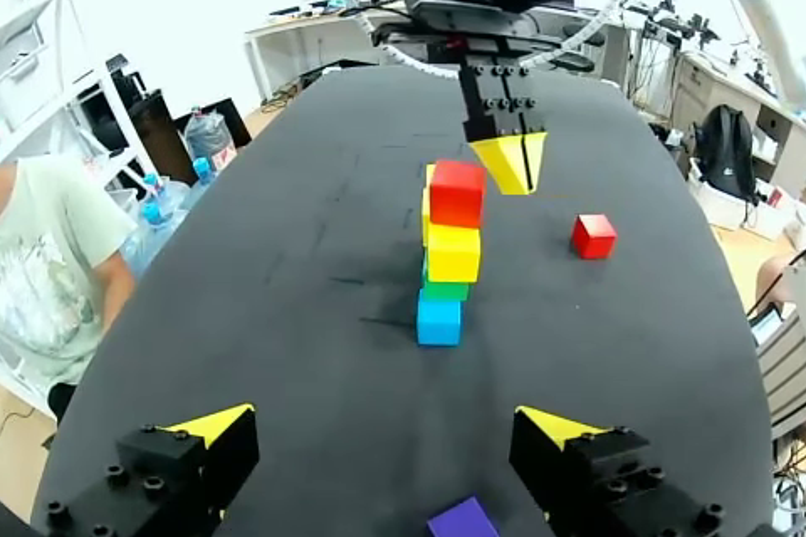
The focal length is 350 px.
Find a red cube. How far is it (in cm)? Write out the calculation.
Pixel: (457, 187)
Edge pixels: (431, 191), (483, 196)
Apparent span = √((483 - 431)² + (196 - 191)²) = 52 px
Real span ≈ 3.0 cm
Distance = focal length × real span / apparent span = 350 × 3.0 / 52 = 20.2 cm
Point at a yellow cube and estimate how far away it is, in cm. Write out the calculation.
Pixel: (454, 249)
Edge pixels: (453, 227), (453, 281)
Apparent span = 281 - 227 = 54 px
Real span ≈ 3.3 cm
Distance = focal length × real span / apparent span = 350 × 3.3 / 54 = 21.4 cm
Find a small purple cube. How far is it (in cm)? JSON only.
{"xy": [464, 531], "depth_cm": 15.4}
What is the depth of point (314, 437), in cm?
22.6
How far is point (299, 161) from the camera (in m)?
0.462
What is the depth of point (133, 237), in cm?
106.2
